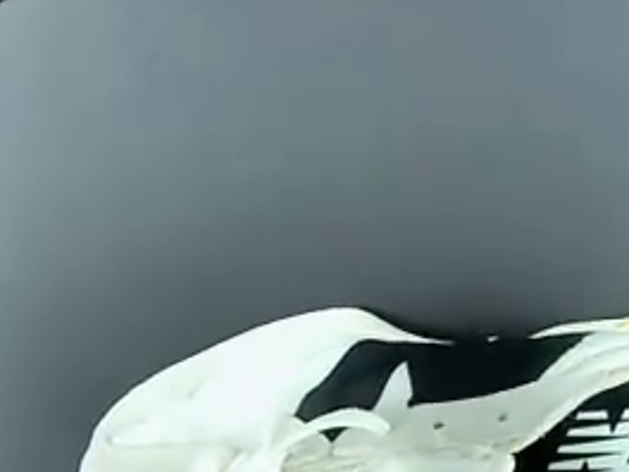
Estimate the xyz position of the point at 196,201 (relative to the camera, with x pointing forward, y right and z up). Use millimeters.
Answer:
(246, -59, 18)

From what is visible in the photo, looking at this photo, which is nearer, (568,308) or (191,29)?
(568,308)

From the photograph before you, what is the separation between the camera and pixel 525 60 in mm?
228

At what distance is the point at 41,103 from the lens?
0.280 meters

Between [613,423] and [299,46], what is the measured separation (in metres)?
0.229

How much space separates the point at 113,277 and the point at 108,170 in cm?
5.8

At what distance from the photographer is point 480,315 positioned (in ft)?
0.694

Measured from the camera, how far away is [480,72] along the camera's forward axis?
231 mm

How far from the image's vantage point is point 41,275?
258mm

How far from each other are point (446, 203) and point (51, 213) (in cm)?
21.6

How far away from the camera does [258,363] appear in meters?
0.180

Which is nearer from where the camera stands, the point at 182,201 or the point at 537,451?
the point at 537,451

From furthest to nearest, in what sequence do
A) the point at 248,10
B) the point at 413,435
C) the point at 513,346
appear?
the point at 248,10
the point at 513,346
the point at 413,435

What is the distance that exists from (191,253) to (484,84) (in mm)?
162

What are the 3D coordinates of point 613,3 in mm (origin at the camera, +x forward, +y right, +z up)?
(226, 154, 140)

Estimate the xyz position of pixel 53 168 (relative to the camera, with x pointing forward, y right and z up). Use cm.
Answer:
(26.9, -15.5, 4.6)

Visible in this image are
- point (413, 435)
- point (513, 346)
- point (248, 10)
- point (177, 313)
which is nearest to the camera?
point (413, 435)

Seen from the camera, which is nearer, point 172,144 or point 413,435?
point 413,435

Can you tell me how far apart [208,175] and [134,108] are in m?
0.066

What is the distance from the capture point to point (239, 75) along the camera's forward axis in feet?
0.832

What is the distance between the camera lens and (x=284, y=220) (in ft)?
0.772

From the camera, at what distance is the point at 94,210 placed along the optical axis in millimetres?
257

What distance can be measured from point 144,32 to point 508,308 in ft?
0.832
